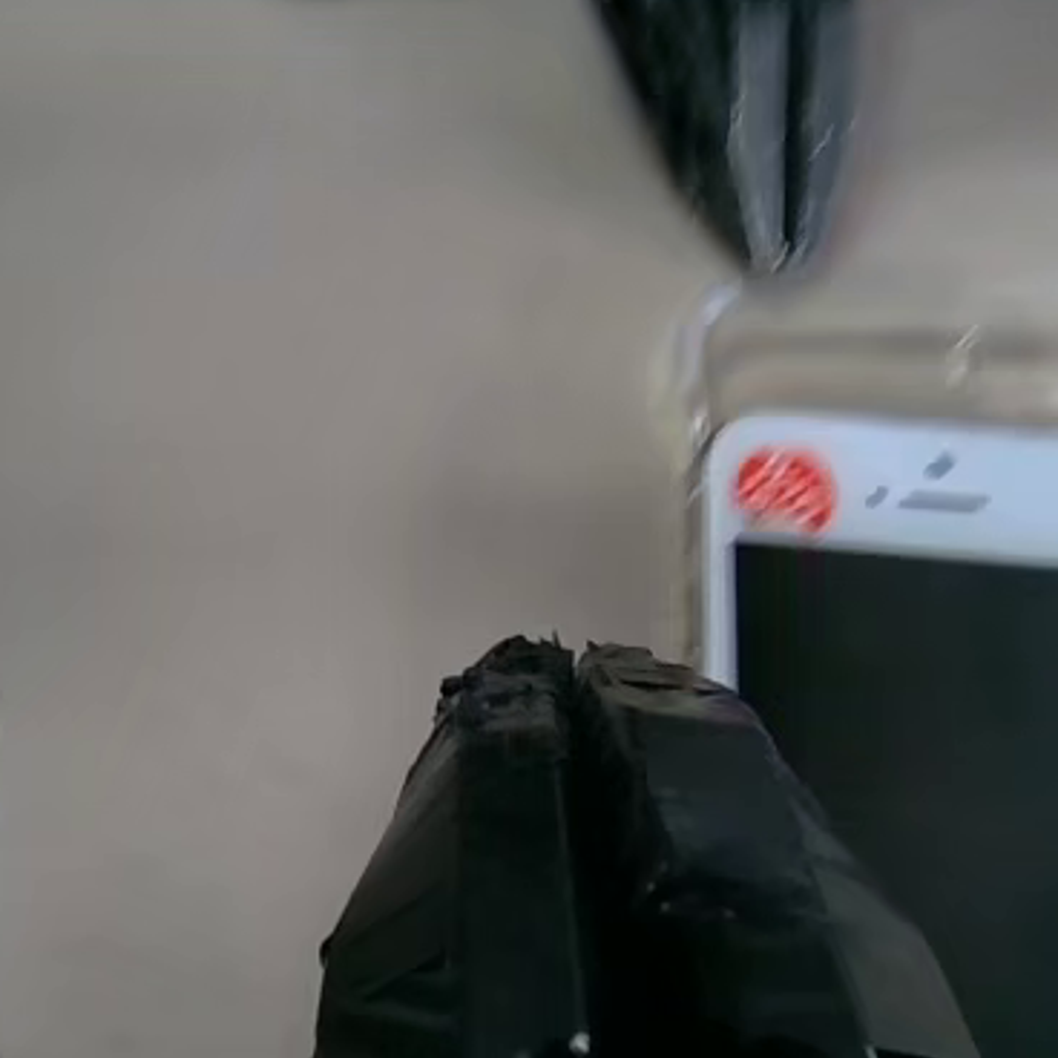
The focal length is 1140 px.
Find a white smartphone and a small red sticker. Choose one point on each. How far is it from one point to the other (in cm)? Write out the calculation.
White smartphone: at (953, 608), depth ≈ 12.9 cm
Small red sticker: at (786, 484), depth ≈ 13.2 cm
Difference across the image ≈ 2.3 cm
Depth difference = 13.2 − 12.9 = 0.3 cm
Total distance = √(difference across the image² + depth difference²) = √(2.3² + 0.3²) = 2.3 cm
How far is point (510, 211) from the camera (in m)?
0.15
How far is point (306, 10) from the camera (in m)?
0.16
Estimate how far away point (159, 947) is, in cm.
12.4
